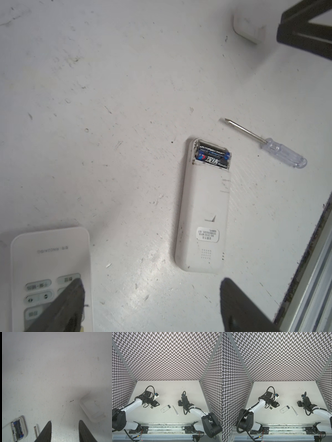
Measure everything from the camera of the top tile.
Horizontally, the opened remote at pixel (204, 212) is offset from the gripper to the right.
Counting only the direction the gripper points, the opened remote at pixel (204, 212) is ahead of the jaw tips by 3.8 inches.
